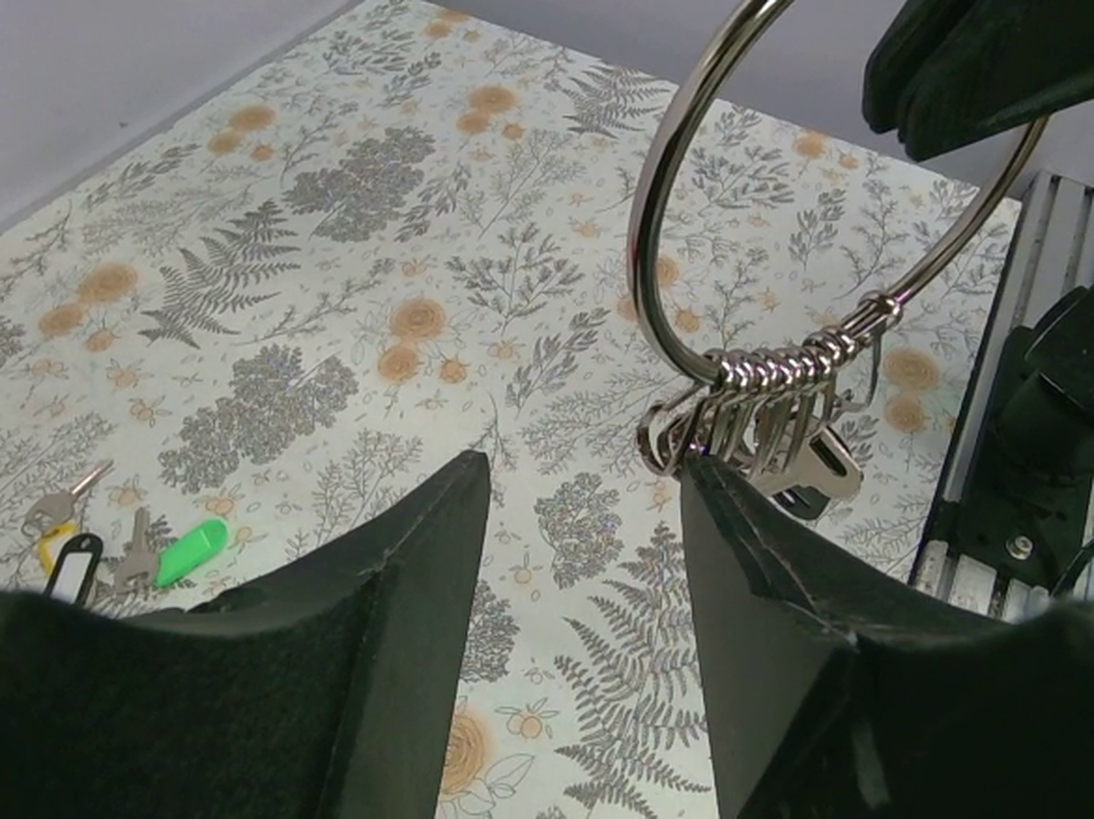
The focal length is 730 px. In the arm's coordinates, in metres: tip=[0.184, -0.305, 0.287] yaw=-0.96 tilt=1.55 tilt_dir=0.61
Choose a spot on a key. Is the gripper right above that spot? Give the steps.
Key: pixel (53, 509)
Where the gripper would land: (558, 758)
Gap right in the picture ≈ -0.304 m
Gap up in the picture ≈ 0.130 m
Picture right, in the arm's axes = (cos(yaw), sin(yaw)) = (cos(-0.96), sin(-0.96)) = (0.574, -0.819)
Picture up, in the arm's axes = (-sin(yaw), cos(yaw)) = (0.819, 0.574)
Move = gap right × picture right + gap up × picture up = -0.304 × (0.574, -0.819) + 0.130 × (0.819, 0.574) = (-0.068, 0.324) m
Target = tip + move = (0.184, -0.305) + (-0.068, 0.324) = (0.116, 0.019) m
Length of the move = √((-0.068)² + 0.324²) = 0.331 m
Lined up (within 0.02 m)? 0.331 ≥ 0.02, so no
